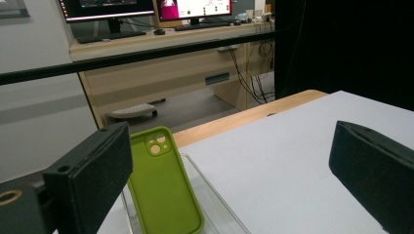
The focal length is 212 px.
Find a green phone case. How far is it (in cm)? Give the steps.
Pixel: (163, 185)
Edge pixels: (132, 194), (186, 176)
Apparent size = sqrt((186 - 132)**2 + (194 - 176)**2) = 57 px
True size ~ 7.4 cm
Distance = focal length * true size / apparent size = 212 * 7.4 / 57 = 27.5 cm
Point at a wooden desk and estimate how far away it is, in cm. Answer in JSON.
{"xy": [161, 73], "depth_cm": 146.2}
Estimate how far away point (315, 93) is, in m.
0.706
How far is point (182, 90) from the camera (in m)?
1.587
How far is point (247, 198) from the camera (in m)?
0.325
